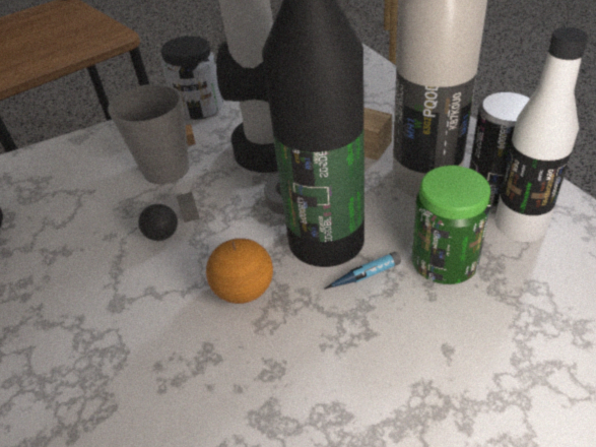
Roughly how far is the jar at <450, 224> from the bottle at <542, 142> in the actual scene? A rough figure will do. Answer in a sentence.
As the crow flies, the jar at <450, 224> to the bottle at <542, 142> is 0.12 m.
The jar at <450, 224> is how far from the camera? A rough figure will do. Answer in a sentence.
Seen from the camera, the jar at <450, 224> lies at a depth of 0.51 m.
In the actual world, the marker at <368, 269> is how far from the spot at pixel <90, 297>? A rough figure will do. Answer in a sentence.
Taking depth into account, the marker at <368, 269> and the spot at pixel <90, 297> are 0.29 m apart.
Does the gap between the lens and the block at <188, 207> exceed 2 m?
no
